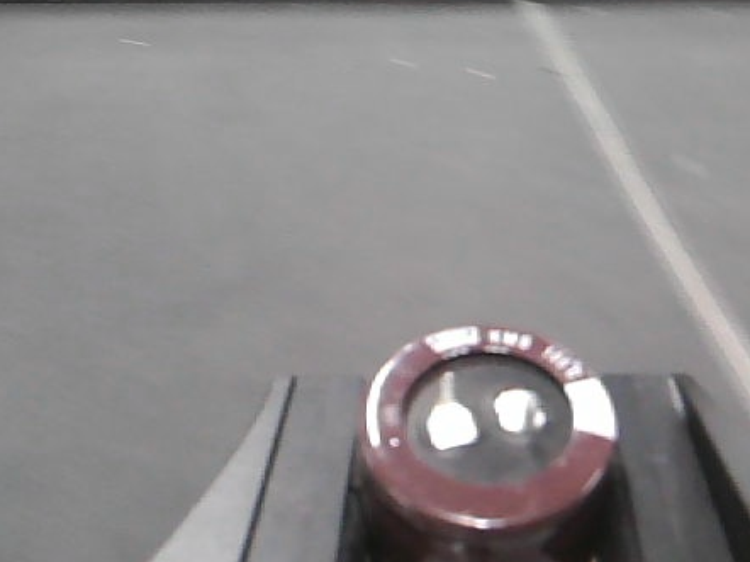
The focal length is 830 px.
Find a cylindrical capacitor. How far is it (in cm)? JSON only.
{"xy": [487, 427], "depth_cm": 9.8}
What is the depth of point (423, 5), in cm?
107.1
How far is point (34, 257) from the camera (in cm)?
64.2
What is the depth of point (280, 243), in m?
0.683
